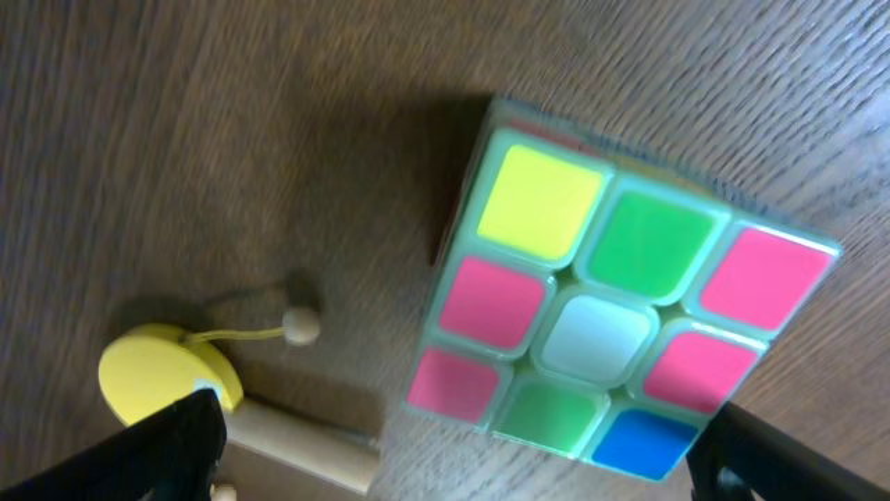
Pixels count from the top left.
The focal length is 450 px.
Q1. For a person standing opposite the camera and facing it, which side of the colour cube at 611,320 is the yellow drum toy on from their point of view, right or left?
A1. right

Q2. If they were matching objects, which would take up more pixels in this wrist-camera shot, the colour cube at 611,320 or the yellow drum toy?
A2. the colour cube

Q3. From the wrist camera's view, which side of the yellow drum toy faces away from the gripper: left or right?
A3. left

Q4. Does the colour cube at 611,320 come before or after the image centre in a left-to-right scan?
A4. after

Q5. Is the sign of range_to(the yellow drum toy) minus range_to(the colour cube at 611,320) negative or positive?
A5. positive

